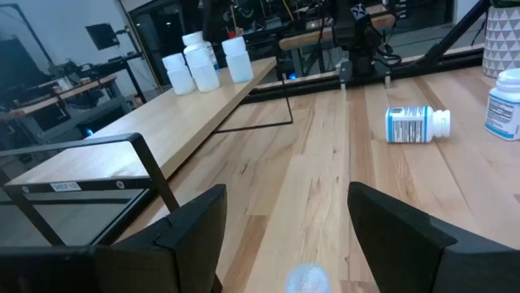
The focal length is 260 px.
To slide the cap at (233,45) away from the bottle at (414,123), which way do I push it, right or left, from the camera's view?
A) right
B) left
B
Is the bottle at (414,123) lost if only the left half of the frame is kept?
A) no
B) yes
B
